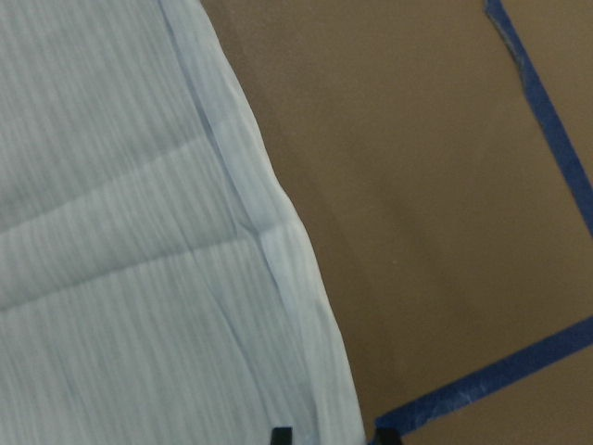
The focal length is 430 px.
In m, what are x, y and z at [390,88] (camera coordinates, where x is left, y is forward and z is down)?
(-0.040, 0.184, -0.057)

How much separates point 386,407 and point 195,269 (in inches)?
3.57

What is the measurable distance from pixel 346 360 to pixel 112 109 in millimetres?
136

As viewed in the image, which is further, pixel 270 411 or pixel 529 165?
pixel 529 165

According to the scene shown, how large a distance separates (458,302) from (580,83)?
0.112 metres

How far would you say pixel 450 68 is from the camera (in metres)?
0.186

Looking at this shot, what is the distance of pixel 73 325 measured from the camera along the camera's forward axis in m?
0.161

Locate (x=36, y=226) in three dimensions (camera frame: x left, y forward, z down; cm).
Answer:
(10.1, 16.6, 0.2)

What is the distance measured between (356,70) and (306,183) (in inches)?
2.14

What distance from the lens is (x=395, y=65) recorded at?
0.185 meters

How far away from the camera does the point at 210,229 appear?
0.168m

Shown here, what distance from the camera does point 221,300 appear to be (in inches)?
6.48

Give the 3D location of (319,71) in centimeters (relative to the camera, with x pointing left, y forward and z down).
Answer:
(-0.9, 18.3, -6.4)

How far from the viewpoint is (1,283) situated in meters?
0.162

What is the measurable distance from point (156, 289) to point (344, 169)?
0.291 ft

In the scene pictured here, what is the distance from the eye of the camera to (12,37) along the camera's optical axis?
0.176 meters

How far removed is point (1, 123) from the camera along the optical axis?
0.563ft

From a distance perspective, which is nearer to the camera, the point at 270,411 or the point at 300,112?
the point at 270,411

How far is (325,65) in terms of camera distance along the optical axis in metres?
0.184

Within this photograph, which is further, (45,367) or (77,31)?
(77,31)
